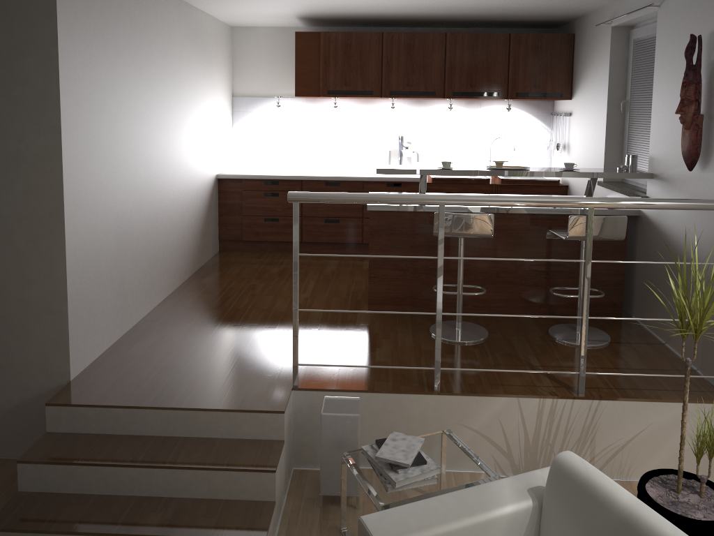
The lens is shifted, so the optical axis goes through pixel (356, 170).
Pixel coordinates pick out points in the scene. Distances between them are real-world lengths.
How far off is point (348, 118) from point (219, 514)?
178 inches

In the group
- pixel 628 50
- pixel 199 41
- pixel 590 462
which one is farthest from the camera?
pixel 199 41

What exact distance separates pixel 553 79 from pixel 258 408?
14.1 ft

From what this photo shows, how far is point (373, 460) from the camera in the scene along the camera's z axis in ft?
8.56

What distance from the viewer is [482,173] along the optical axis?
4.19 meters

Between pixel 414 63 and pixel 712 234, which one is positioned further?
pixel 414 63

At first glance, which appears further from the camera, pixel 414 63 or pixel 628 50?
pixel 414 63

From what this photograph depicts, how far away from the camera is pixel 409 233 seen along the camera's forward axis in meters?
4.44

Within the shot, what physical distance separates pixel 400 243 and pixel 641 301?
1.74 meters

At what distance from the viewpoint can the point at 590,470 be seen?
205cm

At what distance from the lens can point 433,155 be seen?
6.69m

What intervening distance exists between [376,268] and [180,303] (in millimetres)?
1511

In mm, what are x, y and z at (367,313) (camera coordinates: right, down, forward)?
(73, 1041, 4434)

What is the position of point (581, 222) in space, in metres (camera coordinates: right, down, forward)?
(1.38, 0.32, 3.76)

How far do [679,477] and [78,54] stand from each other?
3544 mm

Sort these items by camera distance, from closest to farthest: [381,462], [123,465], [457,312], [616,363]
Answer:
1. [381,462]
2. [123,465]
3. [616,363]
4. [457,312]

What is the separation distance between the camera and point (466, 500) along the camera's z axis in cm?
214

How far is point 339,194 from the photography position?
3146 millimetres

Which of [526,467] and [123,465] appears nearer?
[123,465]

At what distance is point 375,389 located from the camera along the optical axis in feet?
10.6

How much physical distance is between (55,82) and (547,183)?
4581 millimetres

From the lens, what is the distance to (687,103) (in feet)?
11.4

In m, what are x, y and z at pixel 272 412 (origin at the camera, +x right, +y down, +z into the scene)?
(-0.42, 1.19, 3.01)
